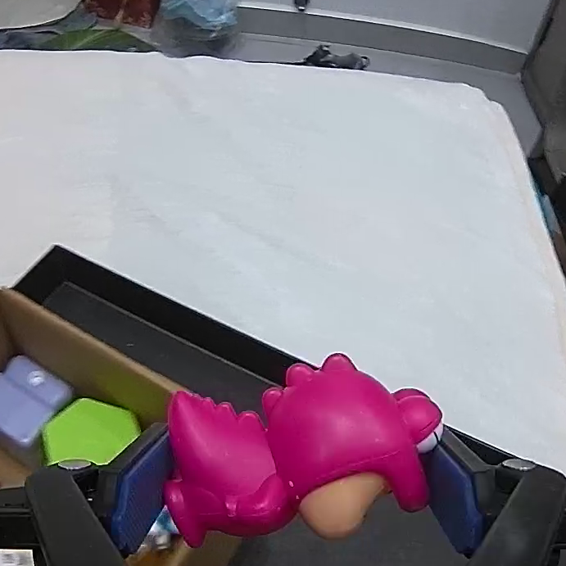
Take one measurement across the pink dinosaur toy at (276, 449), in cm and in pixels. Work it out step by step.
Real size ~ 5.5 cm
Edges: (173, 455), (439, 440)
Apparent size = sqrt((439 - 173)**2 + (455 - 440)**2) = 266 px
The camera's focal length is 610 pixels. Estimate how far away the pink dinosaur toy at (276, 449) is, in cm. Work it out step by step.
Distance from the camera = focal length * real size / apparent size = 610 * 5.5 / 266 = 12.6 cm
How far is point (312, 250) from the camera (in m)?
0.453
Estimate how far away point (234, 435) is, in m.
0.125
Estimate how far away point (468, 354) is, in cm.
41.3
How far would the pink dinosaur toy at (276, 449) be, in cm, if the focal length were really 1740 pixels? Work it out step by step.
Distance from the camera = focal length * real size / apparent size = 1740 * 5.5 / 266 = 36.0 cm
